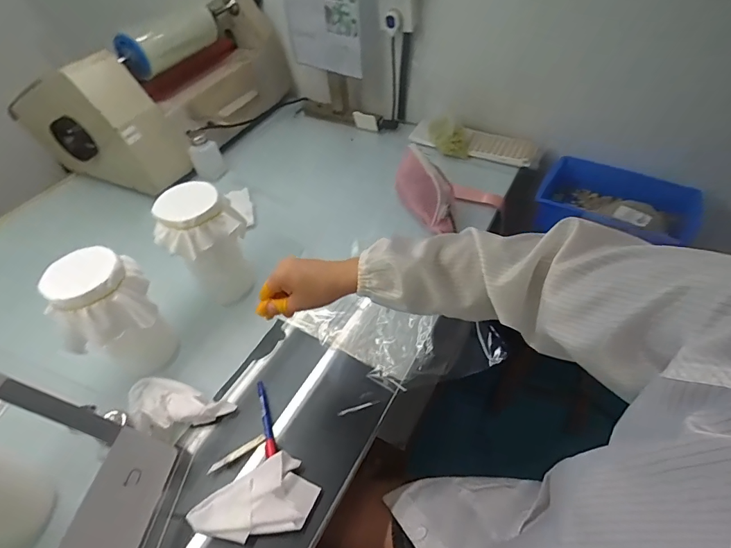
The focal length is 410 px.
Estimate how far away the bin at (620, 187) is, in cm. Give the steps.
Edges: (537, 192), (703, 210)
True size ≈ 36.3 cm
Size in pixels = √((703 − 537)² + (210 − 192)²) = 167 px
Depth = focal length × true size / size in pixels = 410 × 36.3 / 167 = 89.1 cm
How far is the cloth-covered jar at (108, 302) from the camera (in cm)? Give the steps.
Edges: (77, 249), (140, 376)
True size ≈ 21.4 cm
Size in pixels = √((140 − 77)² + (376 − 249)²) = 142 px
Depth = focal length × true size / size in pixels = 410 × 21.4 / 142 = 61.8 cm
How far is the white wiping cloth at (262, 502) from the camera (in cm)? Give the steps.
Edges: (192, 528), (300, 460)
True size ≈ 16.1 cm
Size in pixels = √((300 − 192)² + (528 − 460)²) = 128 px
Depth = focal length × true size / size in pixels = 410 × 16.1 / 128 = 51.6 cm
